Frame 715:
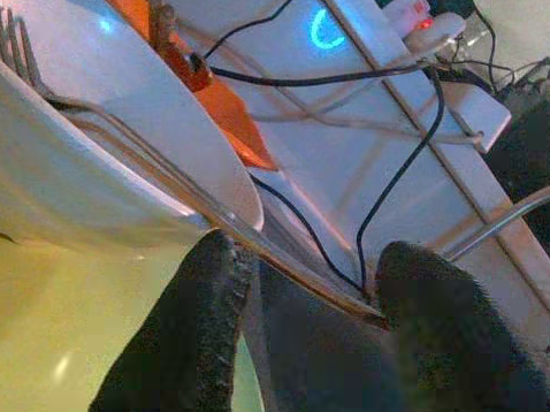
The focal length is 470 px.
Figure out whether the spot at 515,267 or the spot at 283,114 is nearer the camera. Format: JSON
{"answer": "spot at 283,114"}

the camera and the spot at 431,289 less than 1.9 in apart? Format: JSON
{"answer": false}

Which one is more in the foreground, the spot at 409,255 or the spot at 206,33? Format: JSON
{"answer": "spot at 409,255"}

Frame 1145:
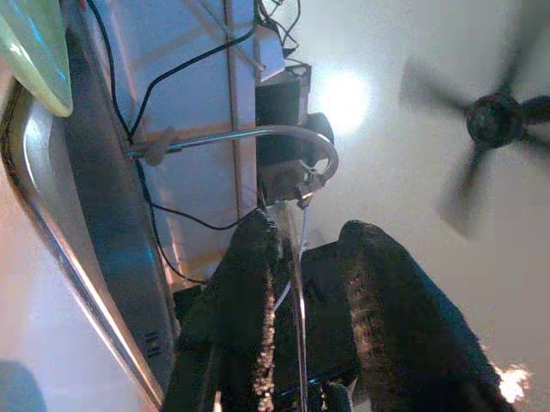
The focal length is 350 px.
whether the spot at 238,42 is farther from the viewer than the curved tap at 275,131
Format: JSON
{"answer": false}

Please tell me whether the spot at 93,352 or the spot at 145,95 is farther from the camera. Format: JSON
{"answer": "spot at 145,95"}

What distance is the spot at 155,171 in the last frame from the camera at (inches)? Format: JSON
{"answer_in": 25.2}

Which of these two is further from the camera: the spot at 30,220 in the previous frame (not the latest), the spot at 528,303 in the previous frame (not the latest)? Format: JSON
{"answer": "spot at 528,303 in the previous frame (not the latest)"}

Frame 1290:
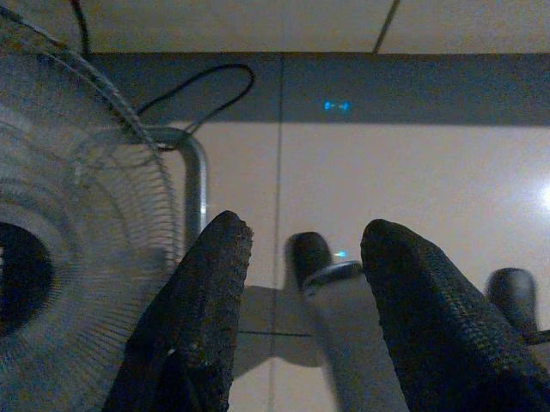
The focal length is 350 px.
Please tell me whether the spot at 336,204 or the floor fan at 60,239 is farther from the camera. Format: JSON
{"answer": "spot at 336,204"}

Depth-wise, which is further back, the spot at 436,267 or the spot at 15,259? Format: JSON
{"answer": "spot at 15,259"}

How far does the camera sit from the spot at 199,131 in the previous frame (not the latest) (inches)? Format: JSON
{"answer_in": 24.6}

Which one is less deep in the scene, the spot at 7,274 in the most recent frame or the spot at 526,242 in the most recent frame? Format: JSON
{"answer": "spot at 7,274 in the most recent frame"}

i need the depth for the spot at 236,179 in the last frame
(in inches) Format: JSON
{"answer_in": 24.5}

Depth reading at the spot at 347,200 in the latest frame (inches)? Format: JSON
{"answer_in": 24.2}

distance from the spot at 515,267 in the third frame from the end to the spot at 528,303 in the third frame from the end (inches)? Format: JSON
{"answer_in": 2.6}

